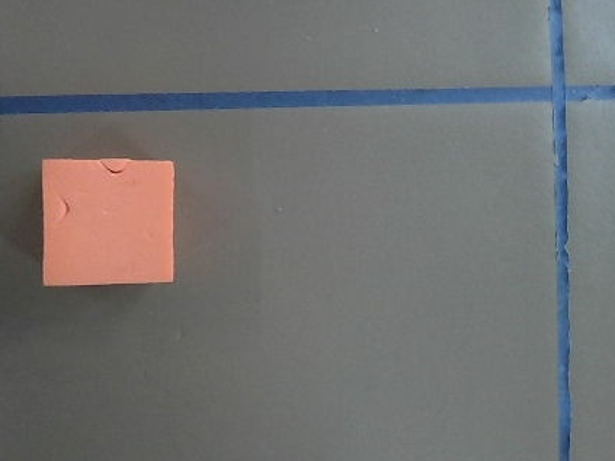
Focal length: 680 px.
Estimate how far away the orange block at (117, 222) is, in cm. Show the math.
Actual size ≈ 5.9 cm
Endpoints: (44, 222), (172, 222)
Size in pixels = 172 − 44 = 128 px
Distance = focal length × actual size ÷ size in pixels = 680 × 5.9 ÷ 128 = 31.3 cm
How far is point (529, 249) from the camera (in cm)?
44.0
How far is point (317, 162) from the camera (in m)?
0.404
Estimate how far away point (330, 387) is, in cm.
40.9
